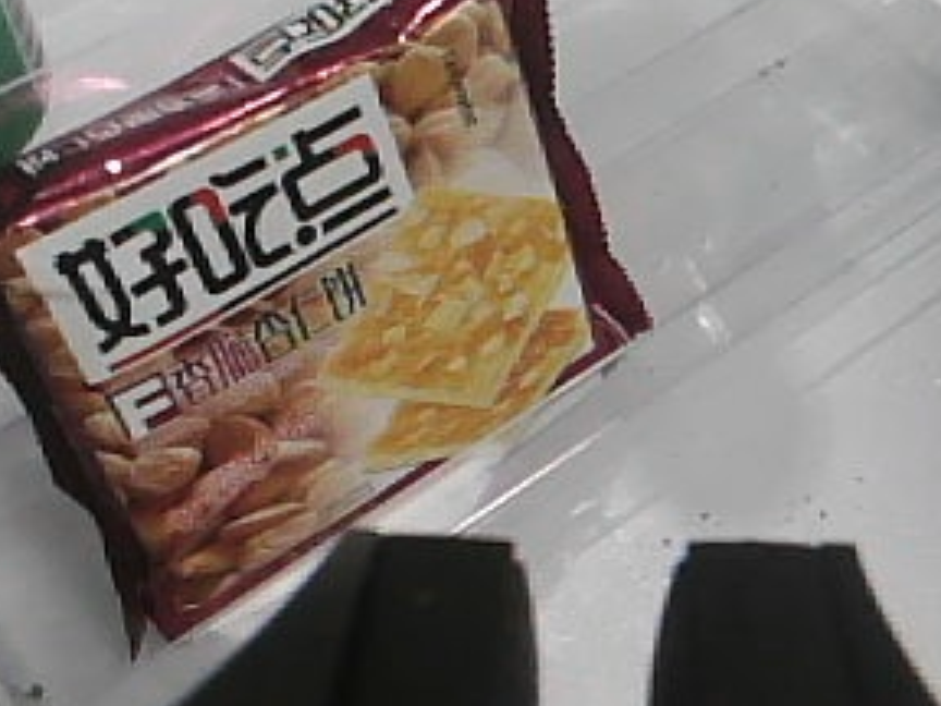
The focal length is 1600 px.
Is the dark red snack bag near <279, 285> too wide for a parallel gripper with a 30 cm stroke? (Y/N)
Answer:
N
left or right: which way should the dark red snack bag near <279, 285> move to be centred horizontally in the shot?
Answer:
right
